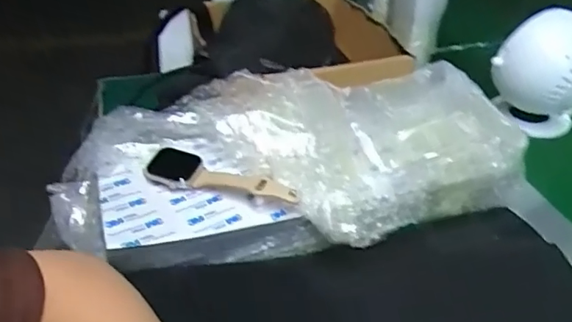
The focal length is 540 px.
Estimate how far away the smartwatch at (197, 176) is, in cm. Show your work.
Opposite edges: (149, 161), (296, 204)
Physical span: about 12.0 cm
Span in the image = sqrt((296 - 149)^2 + (204 - 161)^2) = 153 px
Distance from the camera = focal length * physical span / span in the image = 540 * 12.0 / 153 = 42.4 cm
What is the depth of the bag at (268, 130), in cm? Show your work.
Opposite edges: (47, 187), (527, 145)
Physical span: about 39.6 cm
Span in the image = sqrt((527 - 47)^2 + (187 - 145)^2) = 482 px
Distance from the camera = focal length * physical span / span in the image = 540 * 39.6 / 482 = 44.4 cm
